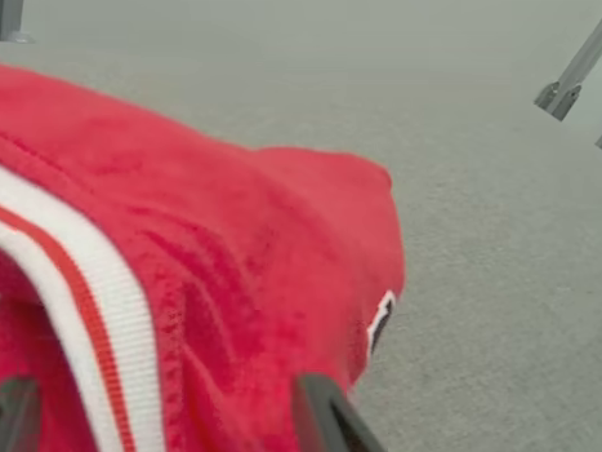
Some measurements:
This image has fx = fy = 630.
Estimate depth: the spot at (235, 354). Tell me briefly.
It's about 0.12 m away.
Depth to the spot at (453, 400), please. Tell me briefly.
About 0.24 m.
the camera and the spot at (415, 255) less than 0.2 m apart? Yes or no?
No.
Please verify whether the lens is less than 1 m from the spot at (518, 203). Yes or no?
Yes.
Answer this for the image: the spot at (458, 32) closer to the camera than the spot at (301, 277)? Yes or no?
No.
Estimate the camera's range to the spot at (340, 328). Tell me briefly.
0.14 m from the camera.
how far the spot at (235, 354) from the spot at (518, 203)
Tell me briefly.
About 0.34 m.
